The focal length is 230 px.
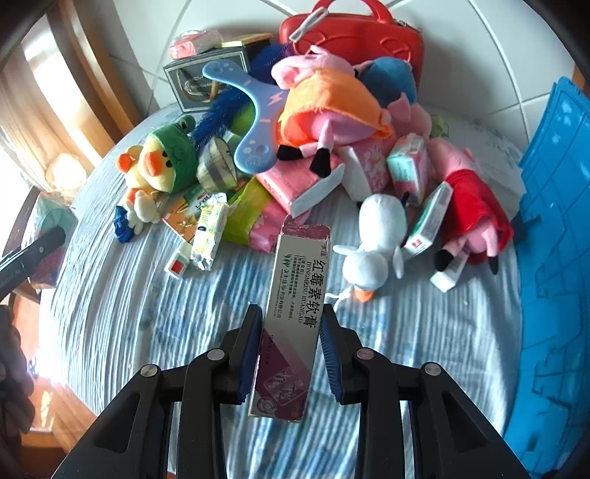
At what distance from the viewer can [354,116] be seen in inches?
7.26

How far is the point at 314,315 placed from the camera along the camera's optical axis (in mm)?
105

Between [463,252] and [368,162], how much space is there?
0.166 metres

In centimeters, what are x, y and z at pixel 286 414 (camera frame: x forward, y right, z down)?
(9.0, -0.3, 8.2)

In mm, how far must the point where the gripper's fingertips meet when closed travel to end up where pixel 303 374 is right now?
41

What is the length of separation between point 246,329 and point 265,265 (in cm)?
16.8

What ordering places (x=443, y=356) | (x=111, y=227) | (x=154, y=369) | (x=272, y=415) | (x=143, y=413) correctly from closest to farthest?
(x=143, y=413) < (x=154, y=369) < (x=272, y=415) < (x=443, y=356) < (x=111, y=227)

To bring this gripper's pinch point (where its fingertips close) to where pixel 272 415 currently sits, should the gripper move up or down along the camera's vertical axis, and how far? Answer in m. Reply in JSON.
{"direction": "down", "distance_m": 0.046}

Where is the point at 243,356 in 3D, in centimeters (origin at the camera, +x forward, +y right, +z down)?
(7.6, -1.8, 4.0)

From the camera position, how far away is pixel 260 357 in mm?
98

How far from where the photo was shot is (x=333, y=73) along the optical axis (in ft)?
0.592

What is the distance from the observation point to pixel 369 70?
0.237 meters

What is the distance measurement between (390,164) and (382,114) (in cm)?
7.0

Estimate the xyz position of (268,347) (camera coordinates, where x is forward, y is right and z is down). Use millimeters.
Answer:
(100, -11, 47)

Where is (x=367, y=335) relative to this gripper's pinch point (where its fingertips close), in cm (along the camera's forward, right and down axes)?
(6.6, 7.2, 4.6)

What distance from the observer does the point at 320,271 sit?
113mm

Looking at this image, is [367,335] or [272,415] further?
[367,335]

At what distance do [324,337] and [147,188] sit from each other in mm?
331

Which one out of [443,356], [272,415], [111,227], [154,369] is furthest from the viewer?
[111,227]

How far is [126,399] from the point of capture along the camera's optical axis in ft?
0.148

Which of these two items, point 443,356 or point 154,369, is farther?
point 443,356

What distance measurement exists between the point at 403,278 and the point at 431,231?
0.200ft

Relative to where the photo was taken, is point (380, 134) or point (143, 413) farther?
point (380, 134)

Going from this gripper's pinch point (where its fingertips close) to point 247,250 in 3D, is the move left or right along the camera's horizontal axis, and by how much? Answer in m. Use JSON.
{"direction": "left", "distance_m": 0.054}

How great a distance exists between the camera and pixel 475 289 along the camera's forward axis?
225 mm

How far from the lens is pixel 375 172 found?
25.6cm

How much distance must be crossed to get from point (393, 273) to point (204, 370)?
0.725ft
